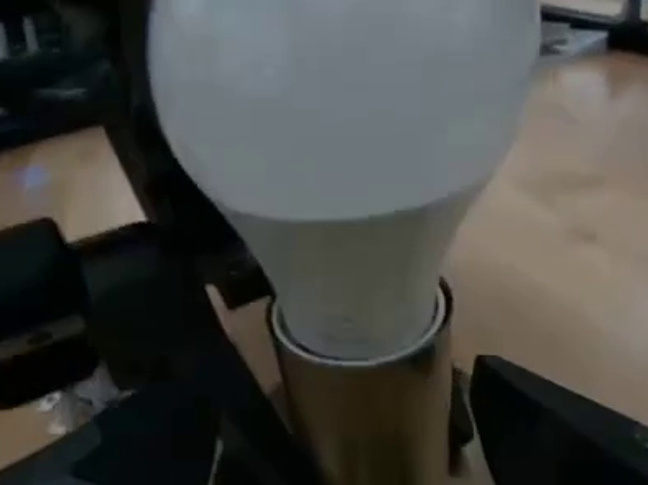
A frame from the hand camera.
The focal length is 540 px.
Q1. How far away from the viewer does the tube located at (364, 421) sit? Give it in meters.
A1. 0.12 metres.

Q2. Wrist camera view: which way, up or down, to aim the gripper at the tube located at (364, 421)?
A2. Down.

